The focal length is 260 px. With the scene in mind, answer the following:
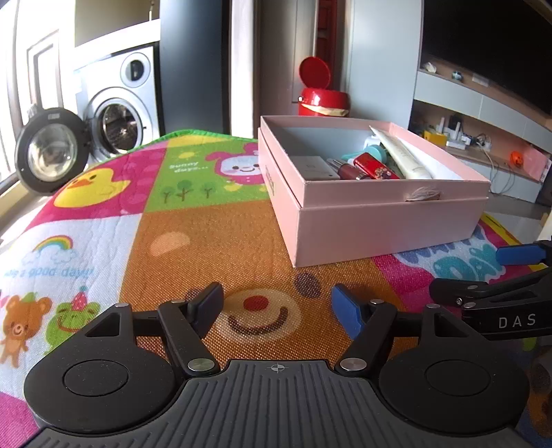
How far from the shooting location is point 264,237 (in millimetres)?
212

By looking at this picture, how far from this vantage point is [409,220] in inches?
7.00

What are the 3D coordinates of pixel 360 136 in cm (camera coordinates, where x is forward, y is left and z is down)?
(33.2, -11.6, -12.6)

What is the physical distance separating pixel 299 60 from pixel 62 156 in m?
1.473

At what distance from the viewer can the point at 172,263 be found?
18.4 cm

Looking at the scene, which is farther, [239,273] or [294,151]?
[294,151]

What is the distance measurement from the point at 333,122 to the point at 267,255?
0.715ft

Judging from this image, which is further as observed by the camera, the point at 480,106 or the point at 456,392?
the point at 480,106

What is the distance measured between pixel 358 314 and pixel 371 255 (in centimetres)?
9.8

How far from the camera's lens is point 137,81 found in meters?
0.971

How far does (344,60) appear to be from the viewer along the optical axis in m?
1.327

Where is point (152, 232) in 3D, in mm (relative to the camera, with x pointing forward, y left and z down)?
(213, 112, 5)

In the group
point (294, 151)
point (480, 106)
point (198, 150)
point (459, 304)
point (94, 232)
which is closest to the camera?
point (459, 304)

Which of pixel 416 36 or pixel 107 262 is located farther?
pixel 416 36

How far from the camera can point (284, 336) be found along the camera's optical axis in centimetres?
14.0

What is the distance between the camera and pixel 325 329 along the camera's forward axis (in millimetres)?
144

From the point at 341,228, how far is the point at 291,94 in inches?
49.61

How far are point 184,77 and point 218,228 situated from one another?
3.560 ft

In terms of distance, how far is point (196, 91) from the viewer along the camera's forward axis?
102.0 cm

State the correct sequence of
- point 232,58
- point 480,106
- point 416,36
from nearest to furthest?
point 232,58
point 416,36
point 480,106

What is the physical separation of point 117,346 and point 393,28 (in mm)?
1729

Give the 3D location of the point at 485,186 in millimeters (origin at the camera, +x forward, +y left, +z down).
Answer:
(181, -196, -37)

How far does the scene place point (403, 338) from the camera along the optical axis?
12.8cm
